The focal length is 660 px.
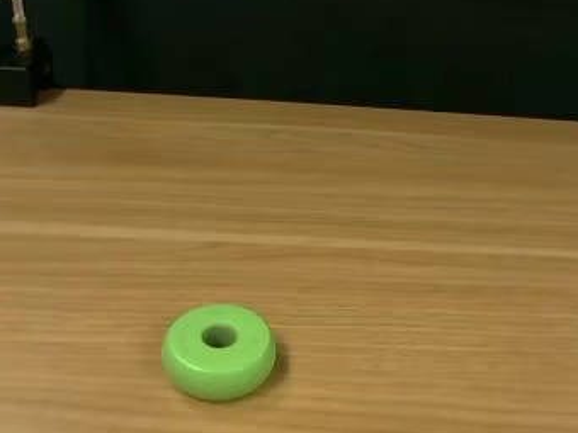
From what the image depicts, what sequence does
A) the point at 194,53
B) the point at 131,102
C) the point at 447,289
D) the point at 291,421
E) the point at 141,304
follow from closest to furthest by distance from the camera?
the point at 291,421 < the point at 141,304 < the point at 447,289 < the point at 131,102 < the point at 194,53

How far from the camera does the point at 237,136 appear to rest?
1.791 feet

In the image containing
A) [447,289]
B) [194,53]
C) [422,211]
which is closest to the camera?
[447,289]

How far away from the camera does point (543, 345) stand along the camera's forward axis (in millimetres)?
348

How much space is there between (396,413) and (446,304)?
0.296ft

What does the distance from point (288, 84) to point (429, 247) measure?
33.6cm

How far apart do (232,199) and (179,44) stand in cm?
29.7

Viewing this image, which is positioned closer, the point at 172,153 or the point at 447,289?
the point at 447,289

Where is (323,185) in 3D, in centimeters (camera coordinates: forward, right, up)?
(48.6, 2.6, 2.2)

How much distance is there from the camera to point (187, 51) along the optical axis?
697 millimetres

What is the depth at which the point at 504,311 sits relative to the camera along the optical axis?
0.371m

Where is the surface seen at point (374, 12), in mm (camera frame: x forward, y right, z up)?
(661, 86, 205)

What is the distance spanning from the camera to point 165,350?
1.007 ft

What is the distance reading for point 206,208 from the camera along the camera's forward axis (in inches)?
17.74

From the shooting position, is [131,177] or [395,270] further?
[131,177]

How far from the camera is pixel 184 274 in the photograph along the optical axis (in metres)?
0.385

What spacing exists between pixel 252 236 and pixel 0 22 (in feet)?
1.392

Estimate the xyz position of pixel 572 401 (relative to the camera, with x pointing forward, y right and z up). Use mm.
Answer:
(313, 138, -90)

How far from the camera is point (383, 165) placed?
0.519 m

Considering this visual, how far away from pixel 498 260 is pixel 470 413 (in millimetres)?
135

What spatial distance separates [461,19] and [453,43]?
0.025 m

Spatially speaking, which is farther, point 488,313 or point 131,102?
point 131,102

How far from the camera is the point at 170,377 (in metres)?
0.305
